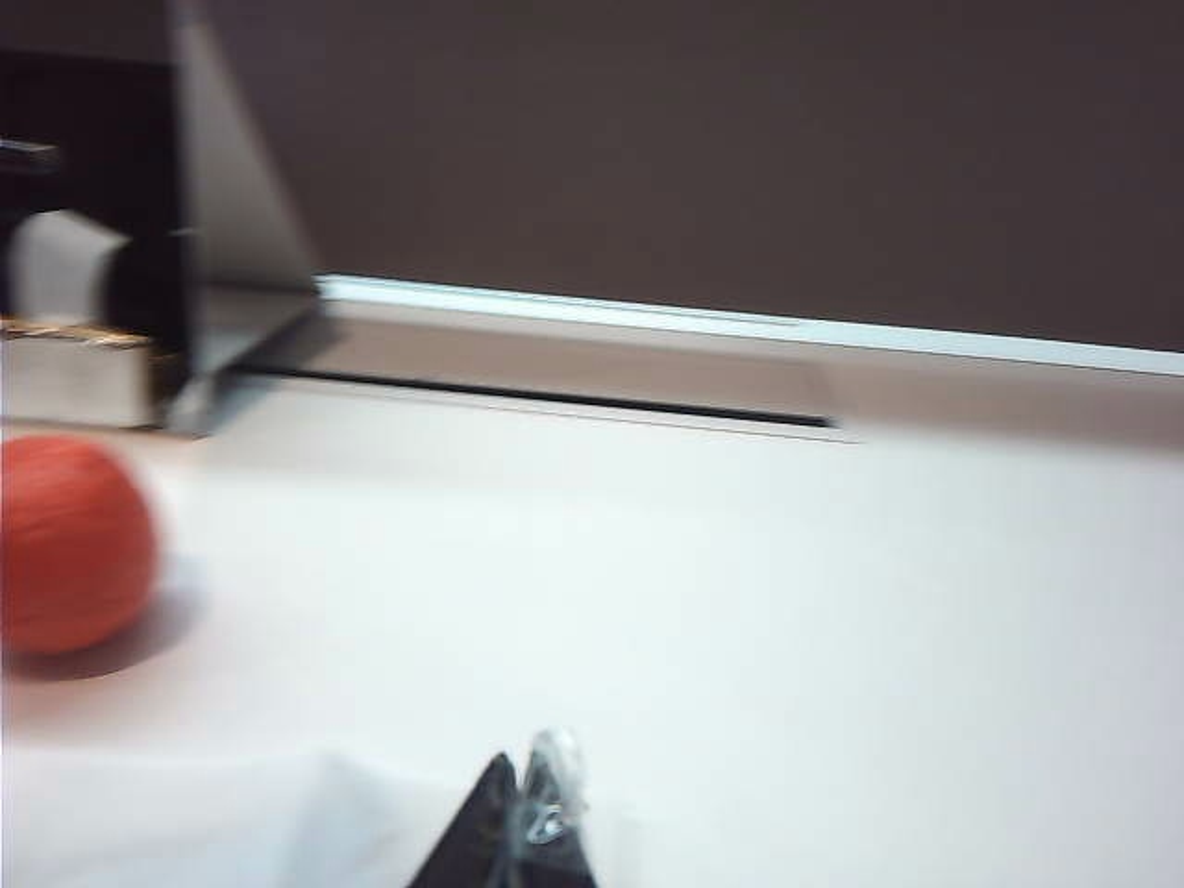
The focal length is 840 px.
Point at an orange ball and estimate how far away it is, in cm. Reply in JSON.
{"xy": [71, 542], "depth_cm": 26.9}
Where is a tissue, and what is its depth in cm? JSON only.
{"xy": [222, 824], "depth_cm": 24.3}
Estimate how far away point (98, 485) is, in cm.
28.0
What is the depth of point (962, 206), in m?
0.569
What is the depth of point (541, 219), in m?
0.586
